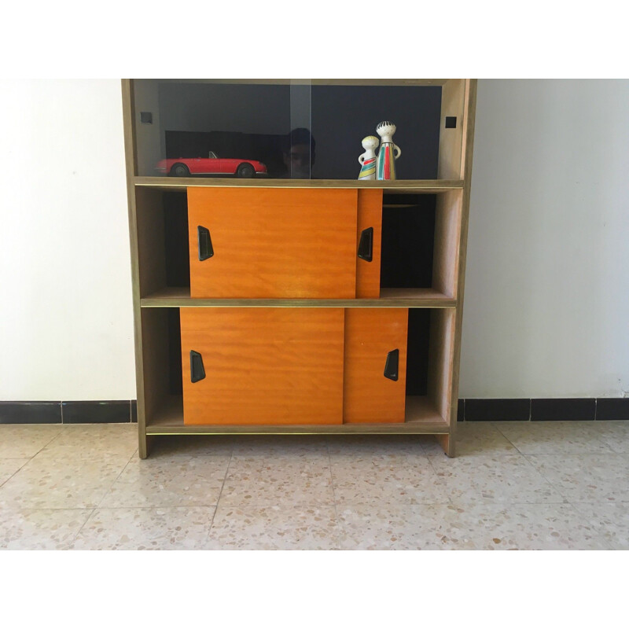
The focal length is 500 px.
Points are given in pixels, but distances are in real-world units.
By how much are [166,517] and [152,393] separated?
0.61m

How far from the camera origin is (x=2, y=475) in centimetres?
182

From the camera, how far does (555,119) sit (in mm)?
2199

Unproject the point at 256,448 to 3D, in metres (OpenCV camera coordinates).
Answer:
(-0.24, 0.55, 2.05)

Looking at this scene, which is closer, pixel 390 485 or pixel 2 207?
pixel 390 485

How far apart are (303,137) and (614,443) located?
1.81m

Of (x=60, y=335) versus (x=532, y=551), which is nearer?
(x=532, y=551)

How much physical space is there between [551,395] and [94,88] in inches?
96.6

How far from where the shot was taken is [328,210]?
1841 millimetres

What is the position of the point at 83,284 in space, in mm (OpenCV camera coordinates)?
(-1018, -134, 2213)

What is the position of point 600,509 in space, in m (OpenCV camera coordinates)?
(0.92, 0.63, 1.61)

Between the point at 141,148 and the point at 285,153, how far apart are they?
1.70ft

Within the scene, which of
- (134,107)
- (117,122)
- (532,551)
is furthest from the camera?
(117,122)

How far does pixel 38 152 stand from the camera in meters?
2.12

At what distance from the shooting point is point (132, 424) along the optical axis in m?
2.28

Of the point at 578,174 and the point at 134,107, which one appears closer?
the point at 134,107

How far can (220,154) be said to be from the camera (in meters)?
1.90

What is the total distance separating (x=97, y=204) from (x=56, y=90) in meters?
0.48

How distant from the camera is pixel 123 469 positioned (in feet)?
6.10

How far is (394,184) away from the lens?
1.83 meters

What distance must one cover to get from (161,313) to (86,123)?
0.86m

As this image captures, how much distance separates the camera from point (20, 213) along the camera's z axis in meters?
2.16

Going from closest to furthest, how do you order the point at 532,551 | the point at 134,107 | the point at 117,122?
the point at 532,551
the point at 134,107
the point at 117,122
